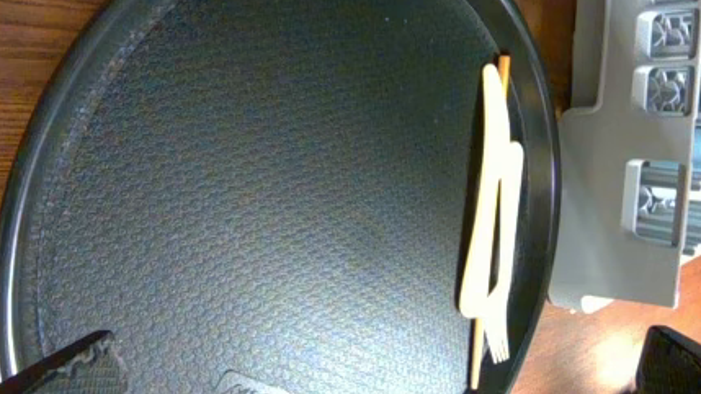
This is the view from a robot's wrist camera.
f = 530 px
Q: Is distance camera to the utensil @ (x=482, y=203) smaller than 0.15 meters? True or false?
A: False
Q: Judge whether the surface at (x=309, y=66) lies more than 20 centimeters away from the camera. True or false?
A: True
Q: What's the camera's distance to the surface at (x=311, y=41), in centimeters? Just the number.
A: 26.5
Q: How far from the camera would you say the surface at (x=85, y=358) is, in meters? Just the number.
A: 0.088
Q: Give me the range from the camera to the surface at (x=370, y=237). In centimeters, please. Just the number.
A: 30.9
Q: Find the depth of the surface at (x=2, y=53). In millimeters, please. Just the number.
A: 191
